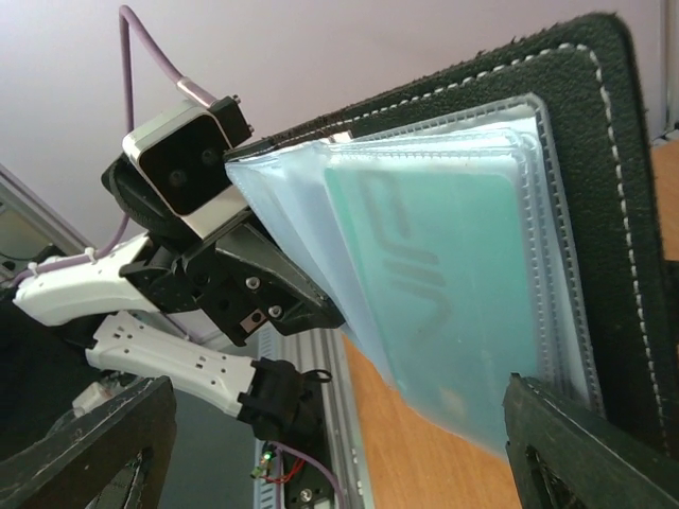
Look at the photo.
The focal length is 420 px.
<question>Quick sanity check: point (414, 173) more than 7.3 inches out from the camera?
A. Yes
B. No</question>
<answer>B.</answer>
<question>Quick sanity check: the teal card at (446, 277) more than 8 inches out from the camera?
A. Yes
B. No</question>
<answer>B.</answer>
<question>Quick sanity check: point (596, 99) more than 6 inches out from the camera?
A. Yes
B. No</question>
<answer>B.</answer>
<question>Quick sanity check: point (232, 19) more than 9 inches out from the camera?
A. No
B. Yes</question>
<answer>B.</answer>
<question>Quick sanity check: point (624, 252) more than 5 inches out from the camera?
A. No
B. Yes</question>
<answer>A.</answer>
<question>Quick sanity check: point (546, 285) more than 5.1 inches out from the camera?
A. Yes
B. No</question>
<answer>B.</answer>
